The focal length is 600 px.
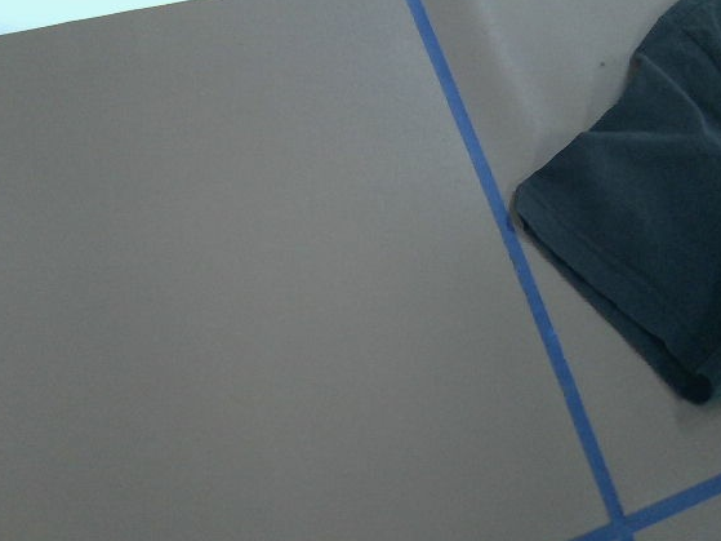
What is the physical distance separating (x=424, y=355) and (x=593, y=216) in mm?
150

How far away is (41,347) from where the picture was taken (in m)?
0.332

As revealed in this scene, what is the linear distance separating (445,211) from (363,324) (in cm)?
9.4

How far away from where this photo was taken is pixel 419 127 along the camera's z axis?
40.3 cm

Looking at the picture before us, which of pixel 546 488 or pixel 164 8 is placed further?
pixel 164 8

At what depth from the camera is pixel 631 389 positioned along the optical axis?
37.4 cm

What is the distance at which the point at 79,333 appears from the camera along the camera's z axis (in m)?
0.336

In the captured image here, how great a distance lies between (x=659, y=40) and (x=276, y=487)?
41.4 cm

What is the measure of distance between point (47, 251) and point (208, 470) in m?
0.156

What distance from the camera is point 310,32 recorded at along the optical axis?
0.412 meters

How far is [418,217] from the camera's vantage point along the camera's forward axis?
38.5cm

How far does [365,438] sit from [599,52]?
32.7cm

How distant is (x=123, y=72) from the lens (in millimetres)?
383

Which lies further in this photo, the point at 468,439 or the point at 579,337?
the point at 579,337

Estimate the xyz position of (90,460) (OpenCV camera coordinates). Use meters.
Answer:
(-0.144, 0.101, 0.320)

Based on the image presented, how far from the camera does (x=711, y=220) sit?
0.411m

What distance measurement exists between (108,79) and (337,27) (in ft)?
0.511

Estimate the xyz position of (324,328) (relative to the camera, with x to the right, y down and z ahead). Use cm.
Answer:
(-2.1, 3.5, 35.7)

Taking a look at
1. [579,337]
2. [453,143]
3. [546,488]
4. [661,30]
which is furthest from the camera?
[661,30]

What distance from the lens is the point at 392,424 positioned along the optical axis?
13.68 inches

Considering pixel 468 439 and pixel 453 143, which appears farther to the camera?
pixel 453 143

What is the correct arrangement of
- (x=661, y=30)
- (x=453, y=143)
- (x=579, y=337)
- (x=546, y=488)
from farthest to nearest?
(x=661, y=30) → (x=453, y=143) → (x=579, y=337) → (x=546, y=488)

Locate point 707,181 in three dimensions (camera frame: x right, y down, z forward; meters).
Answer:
(0.239, -0.061, 0.414)
